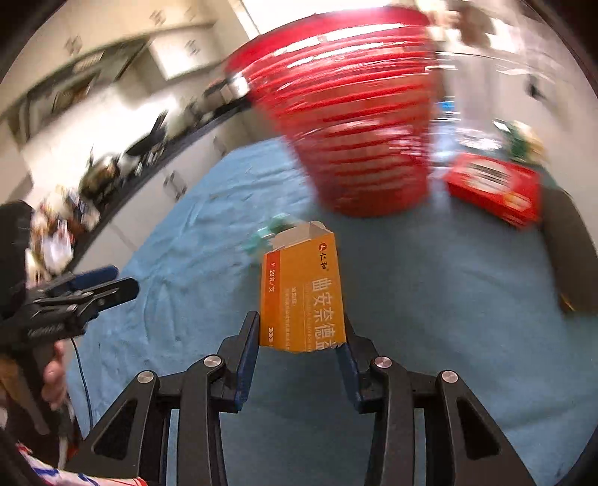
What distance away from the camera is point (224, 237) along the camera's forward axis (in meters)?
0.283

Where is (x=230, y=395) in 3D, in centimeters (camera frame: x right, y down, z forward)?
(-2.3, 4.8, 6.8)

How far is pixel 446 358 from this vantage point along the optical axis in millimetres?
108

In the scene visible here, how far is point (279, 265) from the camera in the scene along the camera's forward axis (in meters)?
0.125

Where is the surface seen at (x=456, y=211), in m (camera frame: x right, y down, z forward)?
(0.152, -0.044, 0.175)

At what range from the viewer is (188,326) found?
0.665ft

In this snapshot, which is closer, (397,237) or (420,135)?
(420,135)

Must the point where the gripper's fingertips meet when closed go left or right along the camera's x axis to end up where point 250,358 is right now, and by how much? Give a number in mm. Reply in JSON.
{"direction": "left", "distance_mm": 20}

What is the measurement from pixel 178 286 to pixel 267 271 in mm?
179

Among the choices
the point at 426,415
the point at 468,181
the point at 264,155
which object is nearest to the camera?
the point at 426,415

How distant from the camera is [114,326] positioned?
0.251m

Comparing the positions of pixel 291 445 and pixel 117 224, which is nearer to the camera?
pixel 291 445

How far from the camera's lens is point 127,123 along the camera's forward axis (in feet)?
3.529

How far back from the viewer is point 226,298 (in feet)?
0.688

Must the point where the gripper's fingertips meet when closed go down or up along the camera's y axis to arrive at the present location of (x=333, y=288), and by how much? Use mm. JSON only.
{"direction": "up", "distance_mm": 23}

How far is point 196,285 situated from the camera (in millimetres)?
241

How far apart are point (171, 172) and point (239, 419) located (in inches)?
46.61

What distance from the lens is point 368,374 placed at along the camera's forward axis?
2.87 inches

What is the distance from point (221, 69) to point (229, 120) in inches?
34.97

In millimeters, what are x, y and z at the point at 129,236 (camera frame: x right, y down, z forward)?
(-742, -95, 830)

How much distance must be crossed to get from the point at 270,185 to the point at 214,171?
0.266m

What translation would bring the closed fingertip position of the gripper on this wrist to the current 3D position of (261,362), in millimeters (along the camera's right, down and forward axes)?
(-25, 39, 24)

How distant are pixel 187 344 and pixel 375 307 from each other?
0.167 meters

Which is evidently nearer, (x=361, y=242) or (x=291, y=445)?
(x=291, y=445)

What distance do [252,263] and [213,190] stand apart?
26.0 cm

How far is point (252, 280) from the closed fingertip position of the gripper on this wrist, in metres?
0.095

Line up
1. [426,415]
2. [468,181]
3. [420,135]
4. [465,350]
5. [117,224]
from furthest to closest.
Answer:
[117,224] > [468,181] > [420,135] > [465,350] > [426,415]
